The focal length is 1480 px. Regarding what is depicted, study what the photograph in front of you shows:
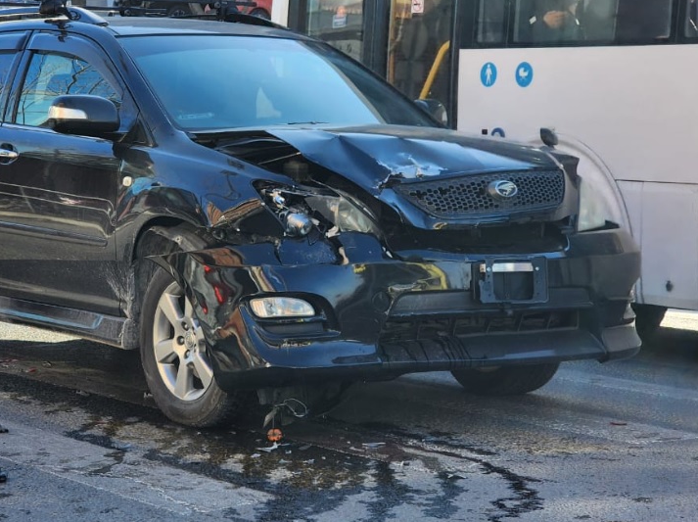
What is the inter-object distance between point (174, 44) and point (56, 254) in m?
1.16

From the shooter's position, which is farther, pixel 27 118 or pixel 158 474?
pixel 27 118

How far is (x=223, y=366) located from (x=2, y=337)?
3729 millimetres

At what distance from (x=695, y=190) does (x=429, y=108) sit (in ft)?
5.97

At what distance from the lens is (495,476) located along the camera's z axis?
5.62 m

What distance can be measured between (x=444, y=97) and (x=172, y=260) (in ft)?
14.1

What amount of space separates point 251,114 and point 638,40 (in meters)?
3.05

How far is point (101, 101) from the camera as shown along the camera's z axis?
21.5 feet

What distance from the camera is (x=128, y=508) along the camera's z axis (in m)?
5.11

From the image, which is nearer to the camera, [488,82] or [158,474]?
[158,474]

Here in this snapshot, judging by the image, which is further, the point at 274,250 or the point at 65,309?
the point at 65,309

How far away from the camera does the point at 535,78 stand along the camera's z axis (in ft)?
30.9

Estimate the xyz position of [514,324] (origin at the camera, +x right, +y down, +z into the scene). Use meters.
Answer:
(0.69, 0.27, 6.24)

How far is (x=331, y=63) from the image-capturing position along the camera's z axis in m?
7.68

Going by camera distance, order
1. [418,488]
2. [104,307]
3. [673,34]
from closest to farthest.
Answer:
[418,488] < [104,307] < [673,34]

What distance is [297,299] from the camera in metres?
5.78

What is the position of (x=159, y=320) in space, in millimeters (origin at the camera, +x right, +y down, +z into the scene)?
(-820, 258, 6392)

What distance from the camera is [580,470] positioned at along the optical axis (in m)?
5.74

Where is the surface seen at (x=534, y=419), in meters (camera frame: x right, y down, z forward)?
(0.84, 0.72, 6.76)

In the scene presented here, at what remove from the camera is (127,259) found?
258 inches

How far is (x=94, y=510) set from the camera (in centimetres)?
508

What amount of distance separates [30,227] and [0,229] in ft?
0.87

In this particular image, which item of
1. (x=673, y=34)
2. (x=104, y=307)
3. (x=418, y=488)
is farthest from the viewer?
(x=673, y=34)
